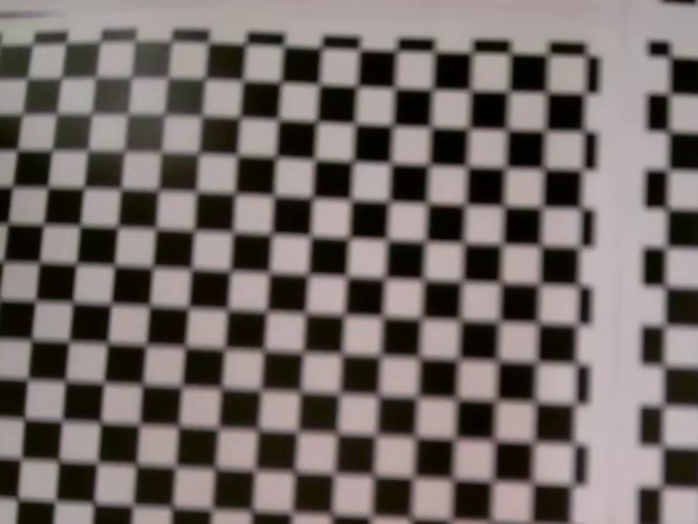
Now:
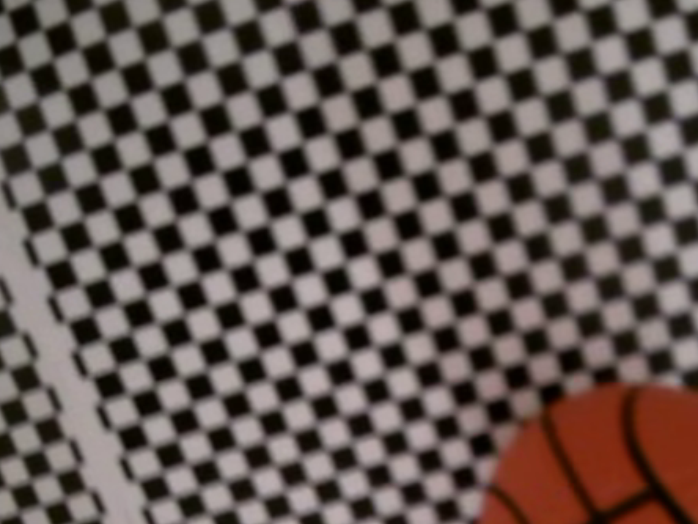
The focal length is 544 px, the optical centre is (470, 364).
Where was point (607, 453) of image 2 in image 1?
out of view
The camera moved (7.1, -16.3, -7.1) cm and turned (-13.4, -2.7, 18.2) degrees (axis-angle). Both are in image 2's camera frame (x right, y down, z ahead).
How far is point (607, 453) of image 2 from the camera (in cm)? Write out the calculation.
Same point in image 1: out of view, so can't triangulate
Estimated depth: about 10.2 cm
